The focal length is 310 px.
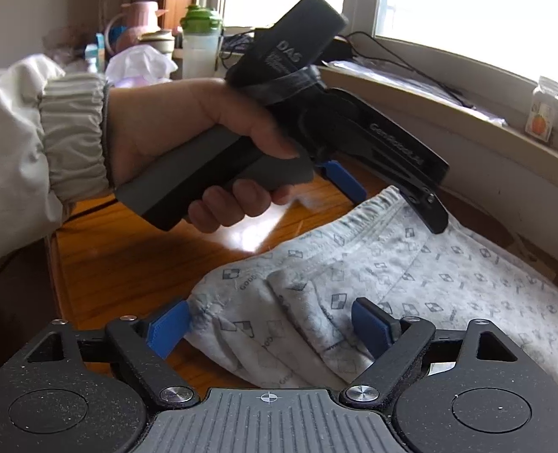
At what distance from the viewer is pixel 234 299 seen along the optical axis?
0.546 ft

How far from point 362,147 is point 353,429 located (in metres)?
0.175

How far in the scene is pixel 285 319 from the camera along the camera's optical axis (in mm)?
158

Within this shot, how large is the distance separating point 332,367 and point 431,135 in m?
0.359

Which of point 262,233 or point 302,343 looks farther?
point 262,233

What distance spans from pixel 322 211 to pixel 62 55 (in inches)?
61.73

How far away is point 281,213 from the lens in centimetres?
29.1

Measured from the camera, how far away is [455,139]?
357 millimetres

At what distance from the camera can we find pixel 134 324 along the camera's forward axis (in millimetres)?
88

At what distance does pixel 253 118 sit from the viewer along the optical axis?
19.4 cm

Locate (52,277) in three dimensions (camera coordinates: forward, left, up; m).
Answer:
(0.190, 0.168, -0.038)

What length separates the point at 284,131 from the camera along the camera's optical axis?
0.204m

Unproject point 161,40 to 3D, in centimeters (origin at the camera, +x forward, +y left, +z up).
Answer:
(61.7, 27.4, 44.1)

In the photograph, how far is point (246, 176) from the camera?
0.222 meters

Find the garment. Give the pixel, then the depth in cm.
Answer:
(412,275), 20.7 cm

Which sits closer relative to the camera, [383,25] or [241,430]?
[241,430]

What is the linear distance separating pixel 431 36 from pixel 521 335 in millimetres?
494

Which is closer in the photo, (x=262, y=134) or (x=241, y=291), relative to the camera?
(x=241, y=291)
